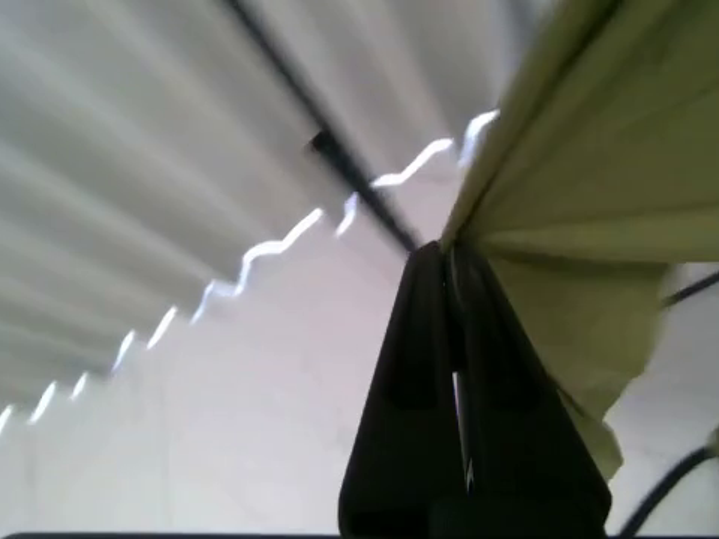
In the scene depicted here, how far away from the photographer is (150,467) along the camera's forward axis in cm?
139.3

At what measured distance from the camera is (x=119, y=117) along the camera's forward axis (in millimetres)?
1081

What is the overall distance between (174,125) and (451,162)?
727mm

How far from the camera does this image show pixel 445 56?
1144 millimetres

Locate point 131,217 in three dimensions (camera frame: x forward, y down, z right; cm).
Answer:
(128.1, -13.2, -58.1)

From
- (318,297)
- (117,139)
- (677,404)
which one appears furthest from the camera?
(318,297)

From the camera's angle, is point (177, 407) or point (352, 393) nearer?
point (352, 393)

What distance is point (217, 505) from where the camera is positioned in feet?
4.07

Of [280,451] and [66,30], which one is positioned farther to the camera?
[280,451]

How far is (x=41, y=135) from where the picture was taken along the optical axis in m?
1.06

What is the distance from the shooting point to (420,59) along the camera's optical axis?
3.646 ft

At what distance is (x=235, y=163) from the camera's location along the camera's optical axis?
1261mm

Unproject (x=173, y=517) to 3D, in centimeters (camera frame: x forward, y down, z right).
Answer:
(128.5, 64.6, -48.2)

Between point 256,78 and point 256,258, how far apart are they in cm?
61.5

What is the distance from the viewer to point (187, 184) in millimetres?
1271

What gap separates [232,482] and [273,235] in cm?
69.4

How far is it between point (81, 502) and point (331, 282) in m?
0.97

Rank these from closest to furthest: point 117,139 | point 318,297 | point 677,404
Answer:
point 677,404 → point 117,139 → point 318,297

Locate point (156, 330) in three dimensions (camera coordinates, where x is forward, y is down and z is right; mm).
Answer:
(1641, 200, -664)

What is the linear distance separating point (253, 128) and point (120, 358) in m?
0.97

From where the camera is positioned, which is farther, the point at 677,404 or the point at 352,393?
the point at 352,393

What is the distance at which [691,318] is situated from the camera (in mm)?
919

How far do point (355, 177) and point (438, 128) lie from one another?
0.84 meters
